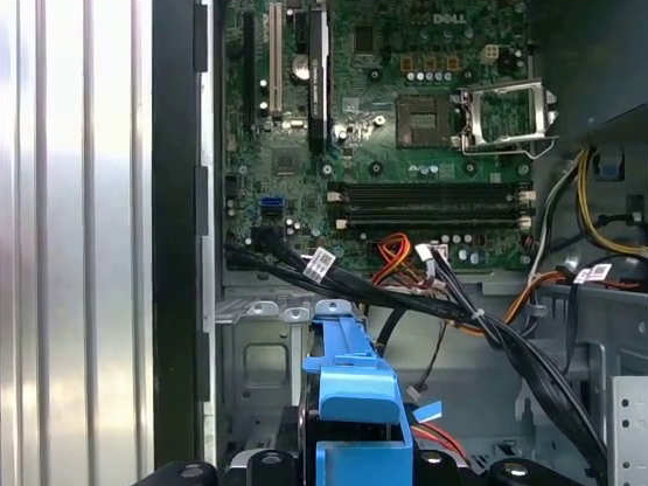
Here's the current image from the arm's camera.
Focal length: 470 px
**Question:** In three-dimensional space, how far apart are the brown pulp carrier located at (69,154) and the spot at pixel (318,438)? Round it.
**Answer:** This photo doesn't show any brown pulp carrier.

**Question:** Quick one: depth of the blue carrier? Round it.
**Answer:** The distance between the lens and the blue carrier is 11 cm.

